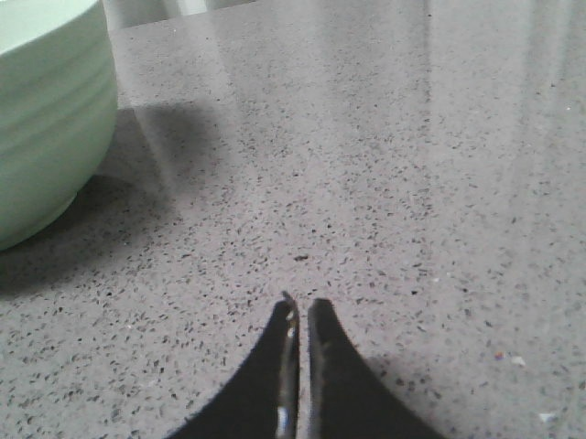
Question: Straight-line distance, the point at column 472, row 171 to the point at column 231, row 342, in millimeters? No need to be exact. Tell me briefly.
Answer: Looks like 139 mm.

Question: How far off is the point at column 13, row 283 from whoever took this picture, in millimeters? No need to be exact. Tell me briefly.
Answer: 214 mm or so.

Question: Compute the depth of the point at column 59, row 282 in camera coordinates. I need it in millimeters. No need to be exact. Answer in a sentence.
Answer: It's 209 mm away.

Question: Let me know the depth of the point at column 231, row 342. I need it in millimeters. No need to be exact. Tell me briefly.
Answer: Close to 164 mm.

Question: Depth reading at the point at column 440, row 98, in millimeters? No need to be exact. Tell me briefly.
Answer: About 285 mm.

Question: How much distance separates the camera from the point at column 276, row 261, in millimeters? No need to be exact. Tell me briefly.
Answer: About 194 mm.

Question: What's the z-distance of the point at column 358, row 206 from the camera, in millimeters? No need to be exact. Tell me briefly.
Answer: Estimated at 214 mm.

